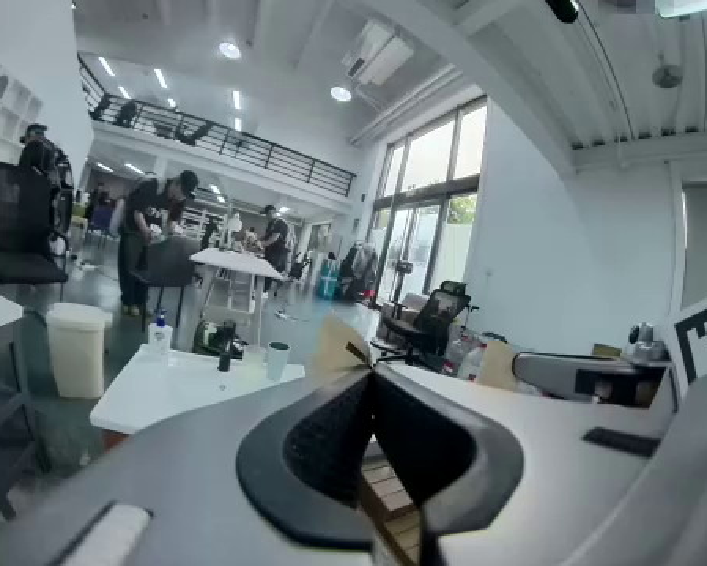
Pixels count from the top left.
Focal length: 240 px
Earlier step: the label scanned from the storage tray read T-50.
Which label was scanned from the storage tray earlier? T-50
camera to the point at (276,358) distance pls
Measure in centimetres. Round it. Answer in JSON. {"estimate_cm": 78}
What distance separates the point at (276,60) from the camera in centimetres? Round it. Answer in JSON. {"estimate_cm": 463}
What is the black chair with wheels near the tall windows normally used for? Sitting on
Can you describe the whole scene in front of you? Dark gripper jaws fill the lower middle of the view, with a white table holding a few bottles and a cup-like container just beyond them. Further back, people in dark clothes stand near tables in a large white room with a railed upper level. Tall windows let in daylight on the right, and an office chair stands near them.
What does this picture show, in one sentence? It shows a wrist or gripper camera's view of a bright, high-ceilinged workshop where people are standing at work tables.
Compute the depth of the point at (301,174) in camera coordinates. Measure in centimetres. Round it. Answer in JSON. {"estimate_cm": 610}
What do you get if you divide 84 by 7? 12
Tell me how far into the scene the point at (529,119) sits, measured from the camera. Measure in centimetres. Round it. Answer in JSON. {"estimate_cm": 129}
